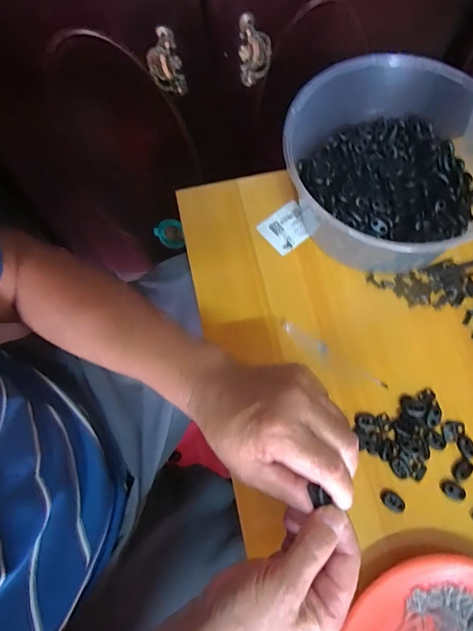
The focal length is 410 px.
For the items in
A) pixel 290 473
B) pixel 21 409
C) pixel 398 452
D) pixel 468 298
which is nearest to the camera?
pixel 290 473

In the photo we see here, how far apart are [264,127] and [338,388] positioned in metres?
0.51

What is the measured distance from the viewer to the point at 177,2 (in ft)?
1.61

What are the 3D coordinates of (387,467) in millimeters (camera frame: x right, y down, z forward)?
(143, 143, 374)

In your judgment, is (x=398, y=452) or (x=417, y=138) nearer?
(x=398, y=452)

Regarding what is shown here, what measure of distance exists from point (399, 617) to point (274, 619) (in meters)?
0.15

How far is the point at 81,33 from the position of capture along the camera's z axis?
491mm

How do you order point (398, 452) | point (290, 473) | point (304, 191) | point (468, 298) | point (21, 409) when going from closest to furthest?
point (290, 473) → point (21, 409) → point (398, 452) → point (468, 298) → point (304, 191)

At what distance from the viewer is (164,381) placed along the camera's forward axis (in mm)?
331

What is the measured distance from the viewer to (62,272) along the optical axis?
0.37m

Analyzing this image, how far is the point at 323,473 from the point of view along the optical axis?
25.8 centimetres

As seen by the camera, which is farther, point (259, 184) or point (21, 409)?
point (259, 184)

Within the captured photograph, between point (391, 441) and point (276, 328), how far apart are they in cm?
15.8

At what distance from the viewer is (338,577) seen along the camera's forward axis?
0.892 feet

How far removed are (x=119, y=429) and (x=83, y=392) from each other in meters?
0.06

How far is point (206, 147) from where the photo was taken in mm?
744

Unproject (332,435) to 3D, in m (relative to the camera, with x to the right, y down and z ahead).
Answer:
(0.065, 0.080, 0.270)

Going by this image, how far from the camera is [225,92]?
650 millimetres

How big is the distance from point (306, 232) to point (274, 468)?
280 mm

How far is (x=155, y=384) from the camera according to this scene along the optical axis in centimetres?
33.6

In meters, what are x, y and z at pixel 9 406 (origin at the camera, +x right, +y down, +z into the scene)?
(-0.169, 0.069, 0.325)

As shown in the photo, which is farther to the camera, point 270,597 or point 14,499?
point 14,499

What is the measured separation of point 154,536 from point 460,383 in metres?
0.37
